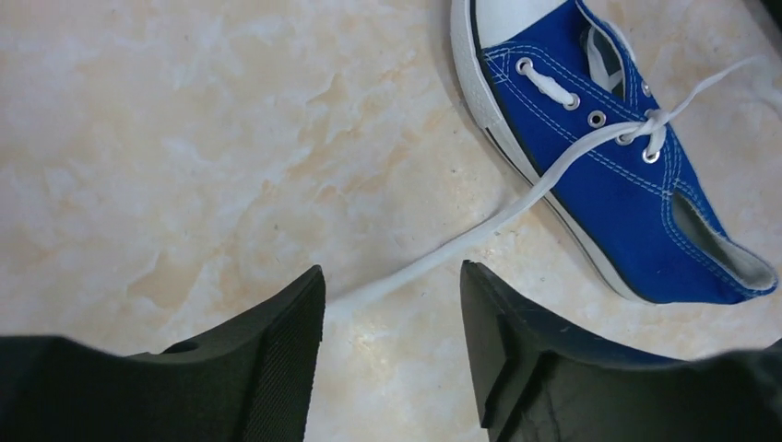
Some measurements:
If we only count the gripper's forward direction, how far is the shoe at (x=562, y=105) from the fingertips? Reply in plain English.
Approximately 0.118 m.
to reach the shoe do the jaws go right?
Yep
